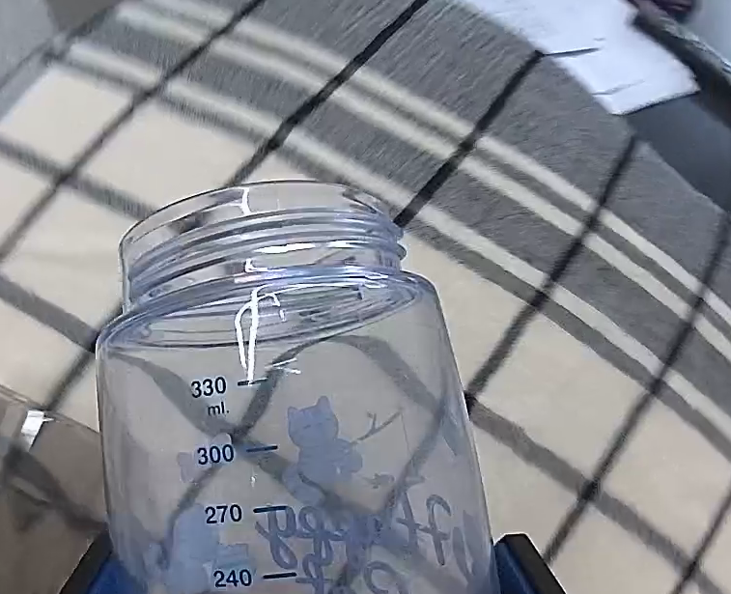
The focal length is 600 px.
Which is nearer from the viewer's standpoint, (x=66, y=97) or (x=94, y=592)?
(x=94, y=592)

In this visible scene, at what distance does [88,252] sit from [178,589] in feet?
0.550

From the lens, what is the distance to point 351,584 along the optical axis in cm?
7.5

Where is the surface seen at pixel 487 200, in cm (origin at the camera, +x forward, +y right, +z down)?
(24.1, 5.0, -4.0)

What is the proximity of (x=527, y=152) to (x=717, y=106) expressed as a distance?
11.55 inches

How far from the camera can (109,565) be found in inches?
3.48

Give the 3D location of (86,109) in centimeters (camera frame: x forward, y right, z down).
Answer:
(23.5, -12.0, -8.7)

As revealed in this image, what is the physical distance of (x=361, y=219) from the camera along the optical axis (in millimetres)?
96

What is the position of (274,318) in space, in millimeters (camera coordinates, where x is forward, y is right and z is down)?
(83, -13, 3)

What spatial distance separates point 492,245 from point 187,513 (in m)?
0.180

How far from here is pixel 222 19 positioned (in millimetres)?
261

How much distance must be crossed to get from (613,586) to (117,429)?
7.55 inches

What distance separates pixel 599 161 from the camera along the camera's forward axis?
0.257 m

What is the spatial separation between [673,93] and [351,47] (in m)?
0.292

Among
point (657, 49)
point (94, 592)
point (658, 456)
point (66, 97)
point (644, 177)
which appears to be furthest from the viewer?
point (657, 49)

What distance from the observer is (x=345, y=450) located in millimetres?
79

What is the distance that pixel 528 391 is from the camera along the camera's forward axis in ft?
0.705

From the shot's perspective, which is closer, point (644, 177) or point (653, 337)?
point (653, 337)

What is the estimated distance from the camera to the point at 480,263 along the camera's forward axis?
230mm

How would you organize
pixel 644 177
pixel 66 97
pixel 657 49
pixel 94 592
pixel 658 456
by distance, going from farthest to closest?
pixel 657 49, pixel 644 177, pixel 66 97, pixel 658 456, pixel 94 592

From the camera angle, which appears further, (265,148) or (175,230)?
(265,148)

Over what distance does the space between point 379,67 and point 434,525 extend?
22.4 cm

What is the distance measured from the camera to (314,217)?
0.091 meters
